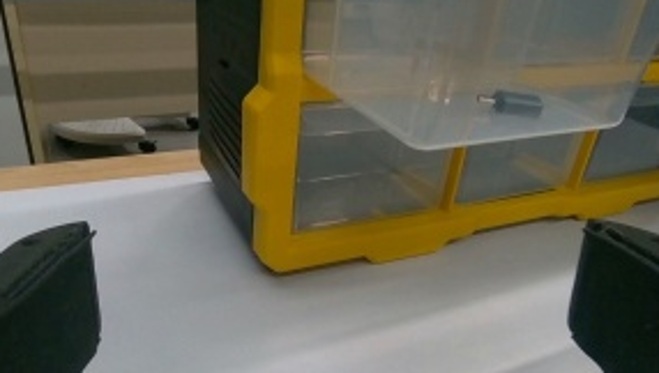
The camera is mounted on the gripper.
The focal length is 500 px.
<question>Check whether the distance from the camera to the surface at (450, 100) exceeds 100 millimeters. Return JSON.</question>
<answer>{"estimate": true}</answer>
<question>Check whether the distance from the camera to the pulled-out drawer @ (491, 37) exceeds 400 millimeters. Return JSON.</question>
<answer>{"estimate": false}</answer>
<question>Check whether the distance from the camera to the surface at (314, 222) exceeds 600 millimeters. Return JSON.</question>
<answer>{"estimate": false}</answer>
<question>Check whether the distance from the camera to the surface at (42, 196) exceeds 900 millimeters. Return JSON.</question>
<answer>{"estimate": false}</answer>
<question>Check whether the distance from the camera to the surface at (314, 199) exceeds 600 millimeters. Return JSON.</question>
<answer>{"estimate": false}</answer>
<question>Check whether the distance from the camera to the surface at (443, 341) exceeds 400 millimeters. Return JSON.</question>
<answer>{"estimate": false}</answer>
